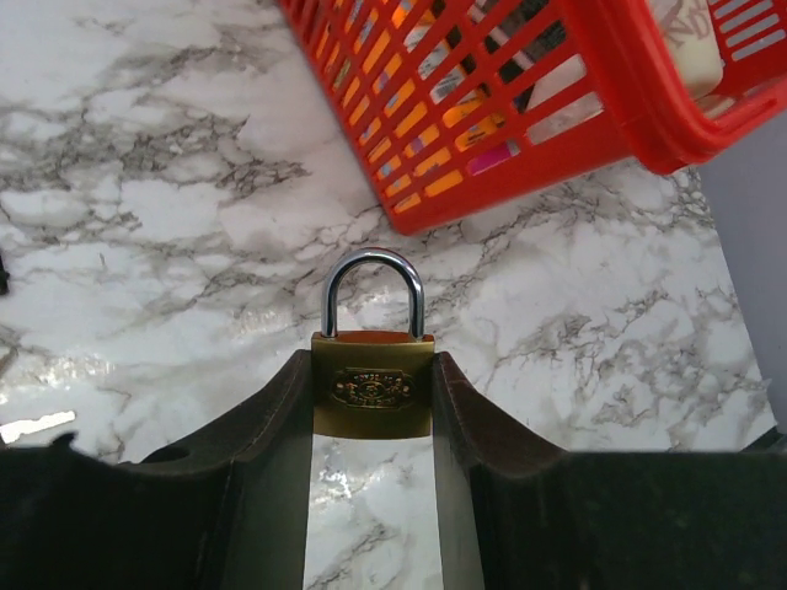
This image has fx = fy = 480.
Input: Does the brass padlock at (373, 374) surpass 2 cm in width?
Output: yes
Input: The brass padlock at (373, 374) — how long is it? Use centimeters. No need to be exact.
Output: 6 cm
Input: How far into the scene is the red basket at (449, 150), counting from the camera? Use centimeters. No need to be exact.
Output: 28 cm
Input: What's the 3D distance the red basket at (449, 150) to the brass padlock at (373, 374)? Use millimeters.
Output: 179 mm
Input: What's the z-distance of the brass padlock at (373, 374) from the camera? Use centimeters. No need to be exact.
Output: 14 cm
